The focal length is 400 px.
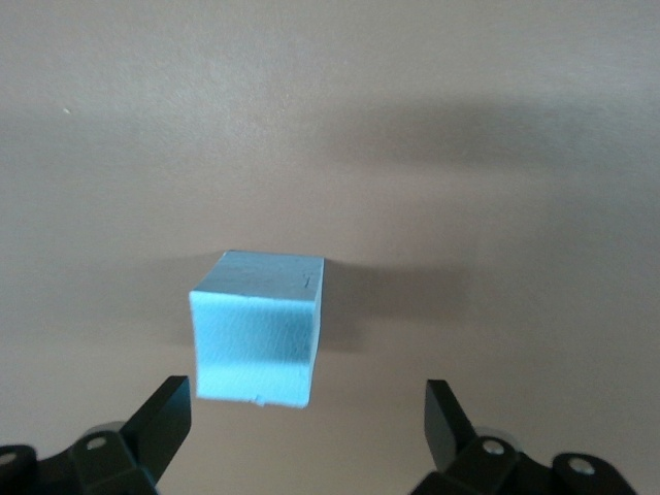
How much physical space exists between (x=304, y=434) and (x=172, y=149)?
203mm

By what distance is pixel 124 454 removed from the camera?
0.099 m

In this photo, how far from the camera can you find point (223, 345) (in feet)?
0.600

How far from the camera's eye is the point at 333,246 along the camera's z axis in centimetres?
23.1

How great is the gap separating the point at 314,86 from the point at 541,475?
0.187m

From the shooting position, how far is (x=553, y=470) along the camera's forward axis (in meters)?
0.098

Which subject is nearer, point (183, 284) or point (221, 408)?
point (183, 284)

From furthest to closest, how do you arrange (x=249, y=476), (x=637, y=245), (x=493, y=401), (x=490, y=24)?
(x=249, y=476)
(x=493, y=401)
(x=637, y=245)
(x=490, y=24)

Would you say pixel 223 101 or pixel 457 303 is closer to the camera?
pixel 223 101

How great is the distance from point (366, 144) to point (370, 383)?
0.490ft

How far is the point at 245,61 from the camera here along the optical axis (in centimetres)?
20.2

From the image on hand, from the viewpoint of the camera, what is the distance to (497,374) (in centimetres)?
25.2

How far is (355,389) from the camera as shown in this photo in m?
0.261

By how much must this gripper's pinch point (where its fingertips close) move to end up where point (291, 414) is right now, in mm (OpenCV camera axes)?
(-18, 47, 105)

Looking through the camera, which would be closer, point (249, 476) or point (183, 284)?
point (183, 284)

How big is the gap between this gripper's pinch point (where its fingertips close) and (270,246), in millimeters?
98

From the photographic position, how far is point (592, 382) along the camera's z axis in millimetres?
250

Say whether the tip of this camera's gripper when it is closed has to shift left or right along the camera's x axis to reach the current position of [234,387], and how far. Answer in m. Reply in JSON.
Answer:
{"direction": "left", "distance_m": 0.036}

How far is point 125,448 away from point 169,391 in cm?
3.3

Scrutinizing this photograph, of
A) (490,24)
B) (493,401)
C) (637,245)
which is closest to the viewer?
(490,24)

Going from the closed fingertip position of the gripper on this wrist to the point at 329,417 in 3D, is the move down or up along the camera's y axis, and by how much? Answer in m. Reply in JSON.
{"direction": "down", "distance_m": 0.049}

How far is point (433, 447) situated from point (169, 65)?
0.213m

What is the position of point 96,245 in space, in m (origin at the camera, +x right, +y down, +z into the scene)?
(-0.142, -0.004, 0.238)

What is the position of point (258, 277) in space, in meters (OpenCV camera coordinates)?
(-0.037, 0.013, 0.198)

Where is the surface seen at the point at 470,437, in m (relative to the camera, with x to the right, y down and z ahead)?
(0.039, 0.053, 0.114)

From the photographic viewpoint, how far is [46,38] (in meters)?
0.204

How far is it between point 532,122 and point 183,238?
0.202 metres
